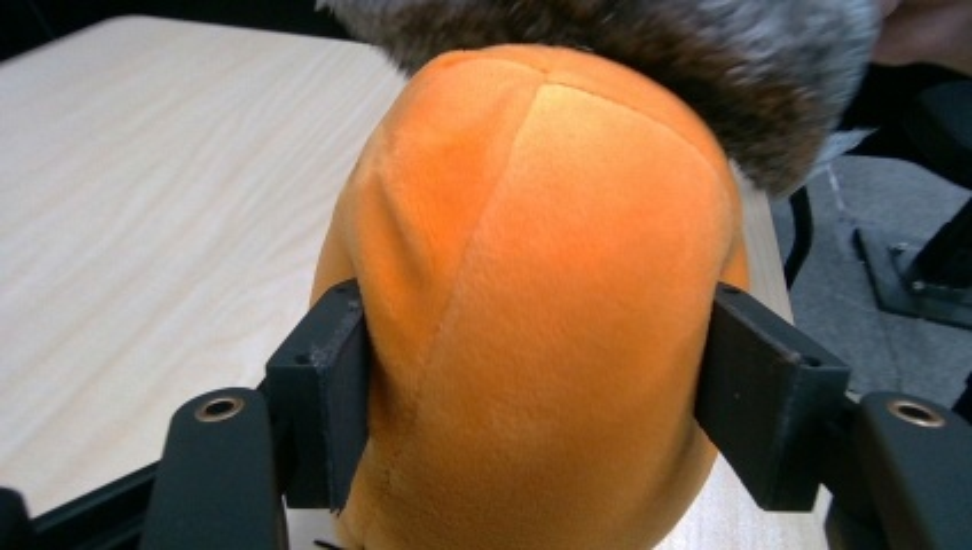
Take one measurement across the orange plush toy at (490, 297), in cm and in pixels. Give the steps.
Real size ~ 5.8 cm
Edge pixels: (363, 297), (711, 297)
Size in pixels = 711 - 363 = 348 px
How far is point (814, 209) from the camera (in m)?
1.40
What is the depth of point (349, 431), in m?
0.07
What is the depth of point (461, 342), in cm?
7.4
